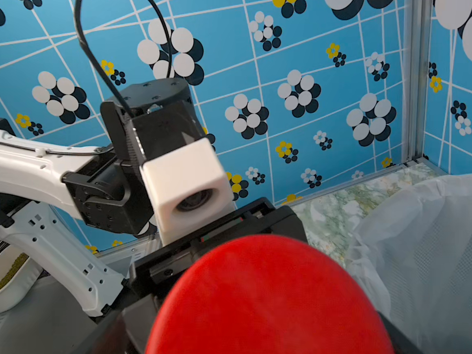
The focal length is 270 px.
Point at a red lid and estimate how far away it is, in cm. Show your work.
Location: (269, 340)
Opposite edges: (153, 327), (384, 327)
Span in the image = 384 - 153 = 231 px
Actual span ~ 5.8 cm
Depth = focal length * actual span / span in the image = 270 * 5.8 / 231 = 6.8 cm
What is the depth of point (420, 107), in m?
0.702
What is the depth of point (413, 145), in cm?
75.8
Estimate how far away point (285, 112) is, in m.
0.690
